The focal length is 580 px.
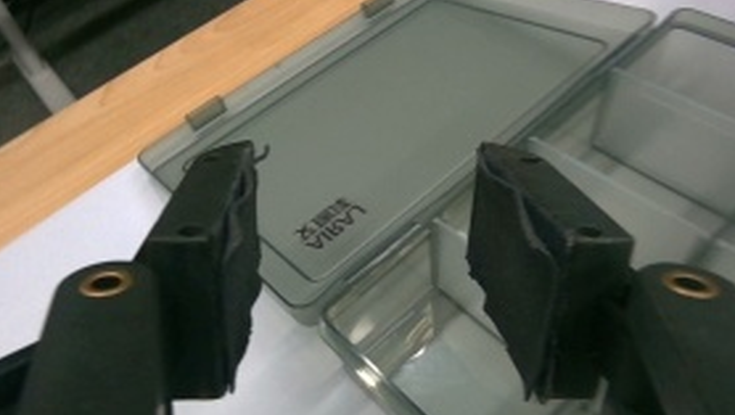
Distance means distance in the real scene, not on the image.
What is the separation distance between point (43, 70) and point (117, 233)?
4.745ft

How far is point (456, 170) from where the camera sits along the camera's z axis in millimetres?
236

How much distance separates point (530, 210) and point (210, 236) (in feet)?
0.16

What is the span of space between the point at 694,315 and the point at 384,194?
0.546ft

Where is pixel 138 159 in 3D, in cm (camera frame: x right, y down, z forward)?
(-11.1, -2.3, 27.0)

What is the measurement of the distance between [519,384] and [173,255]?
145mm

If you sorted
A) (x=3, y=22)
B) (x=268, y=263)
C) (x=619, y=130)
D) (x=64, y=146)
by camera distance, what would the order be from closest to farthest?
(x=268, y=263) < (x=619, y=130) < (x=64, y=146) < (x=3, y=22)

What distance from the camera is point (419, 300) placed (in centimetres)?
21.3

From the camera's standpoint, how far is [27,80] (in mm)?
1440

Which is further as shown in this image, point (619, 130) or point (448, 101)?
point (448, 101)

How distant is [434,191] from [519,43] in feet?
0.35

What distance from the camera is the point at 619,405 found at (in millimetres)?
81

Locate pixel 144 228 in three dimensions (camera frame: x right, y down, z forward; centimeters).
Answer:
(-10.0, 0.9, 24.9)

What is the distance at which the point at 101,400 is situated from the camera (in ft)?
0.18

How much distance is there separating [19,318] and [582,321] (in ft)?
0.74

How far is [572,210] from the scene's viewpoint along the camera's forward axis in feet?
0.29

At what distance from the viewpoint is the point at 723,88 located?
0.783 feet

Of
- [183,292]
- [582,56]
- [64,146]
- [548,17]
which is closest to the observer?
[183,292]

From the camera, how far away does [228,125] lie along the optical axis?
278 millimetres

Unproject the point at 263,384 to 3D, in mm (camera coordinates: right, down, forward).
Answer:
(-37, 63, 200)

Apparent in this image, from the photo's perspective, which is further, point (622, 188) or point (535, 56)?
point (535, 56)

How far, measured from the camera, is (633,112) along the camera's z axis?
0.743 ft

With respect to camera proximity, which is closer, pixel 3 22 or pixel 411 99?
pixel 411 99
